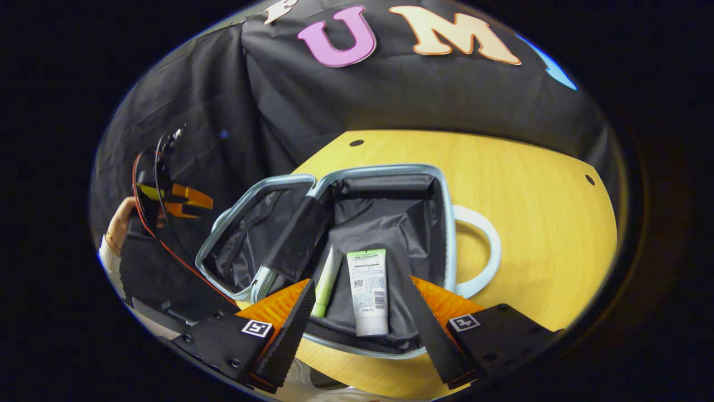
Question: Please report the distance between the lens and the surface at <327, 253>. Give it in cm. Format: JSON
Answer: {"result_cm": 28.2}

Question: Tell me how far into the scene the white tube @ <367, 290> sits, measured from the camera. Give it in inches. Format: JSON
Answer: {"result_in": 8.1}

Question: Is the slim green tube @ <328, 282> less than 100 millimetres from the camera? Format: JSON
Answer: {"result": false}

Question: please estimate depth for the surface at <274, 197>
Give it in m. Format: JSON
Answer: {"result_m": 0.379}

